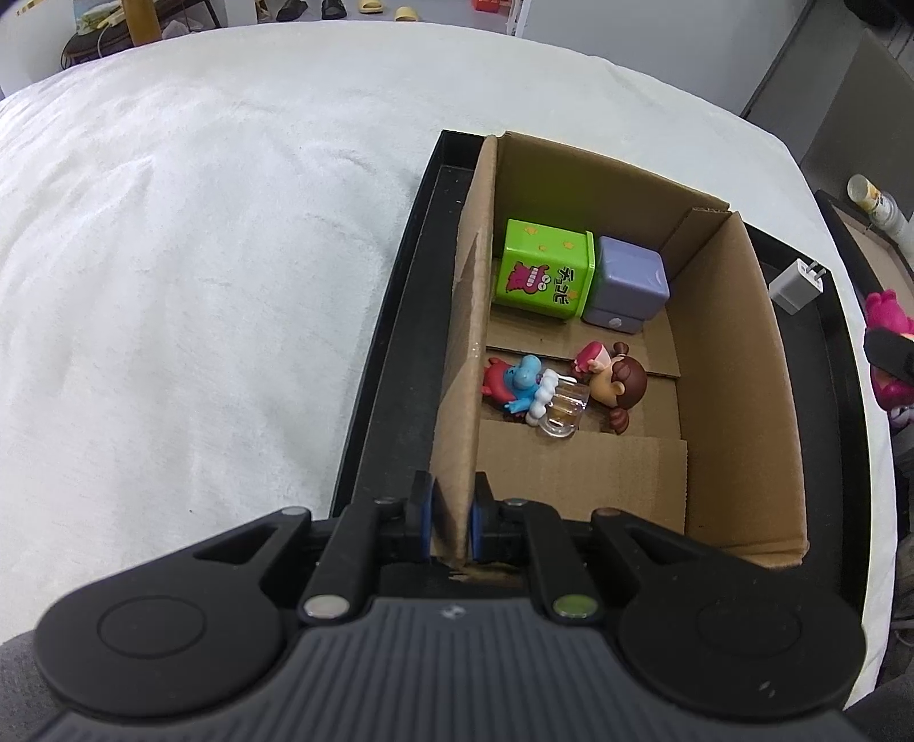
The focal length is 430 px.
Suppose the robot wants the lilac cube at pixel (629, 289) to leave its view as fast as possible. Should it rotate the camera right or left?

Left

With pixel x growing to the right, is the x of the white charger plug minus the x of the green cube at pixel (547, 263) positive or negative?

Positive

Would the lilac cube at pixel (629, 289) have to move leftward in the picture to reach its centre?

Yes

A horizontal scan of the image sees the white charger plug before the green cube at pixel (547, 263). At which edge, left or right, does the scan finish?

Left

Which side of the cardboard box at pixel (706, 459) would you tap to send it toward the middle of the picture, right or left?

Right

